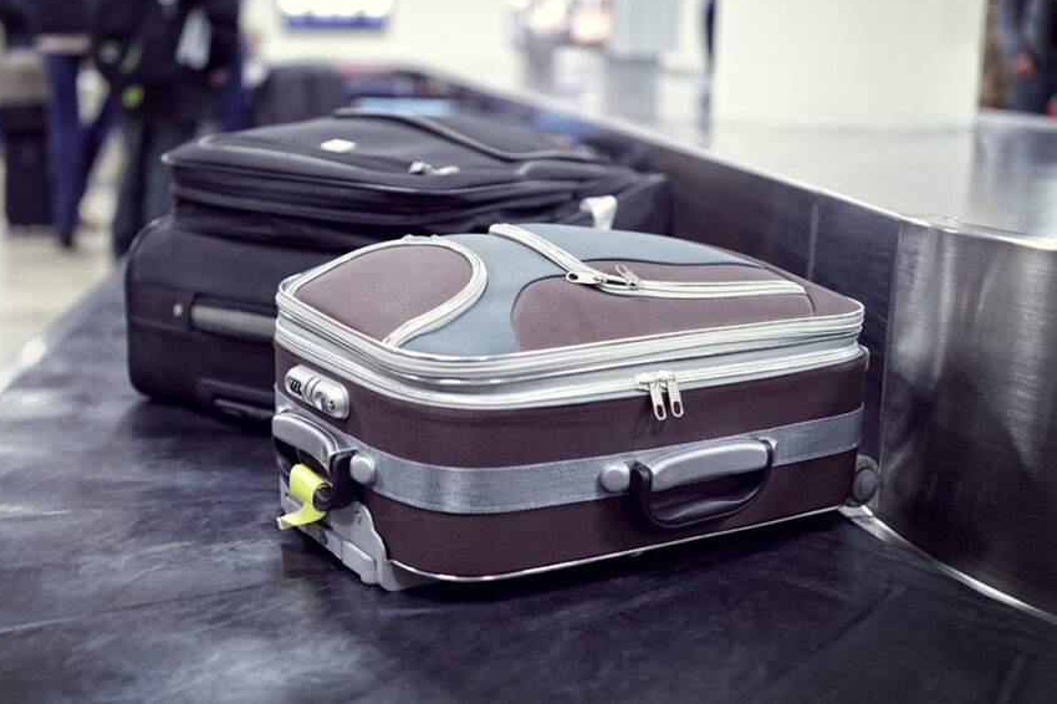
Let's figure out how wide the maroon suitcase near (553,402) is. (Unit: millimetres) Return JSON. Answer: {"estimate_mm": 326}
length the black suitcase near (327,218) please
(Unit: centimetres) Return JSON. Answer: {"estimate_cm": 66.2}
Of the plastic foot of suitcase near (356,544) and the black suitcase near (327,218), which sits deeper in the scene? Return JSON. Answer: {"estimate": "black suitcase"}
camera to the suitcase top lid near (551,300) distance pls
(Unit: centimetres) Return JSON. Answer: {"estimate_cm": 171.0}
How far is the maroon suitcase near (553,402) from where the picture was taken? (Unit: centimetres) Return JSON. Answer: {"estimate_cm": 165.2}
